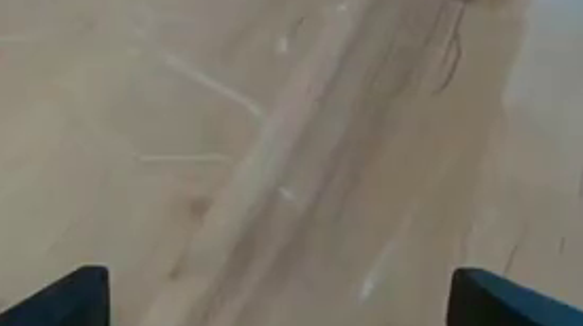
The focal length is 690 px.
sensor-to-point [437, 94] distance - 0.158 m.
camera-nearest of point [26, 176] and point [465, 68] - Point [26, 176].
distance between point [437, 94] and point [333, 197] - 0.039 m.
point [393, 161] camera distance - 0.143 m.
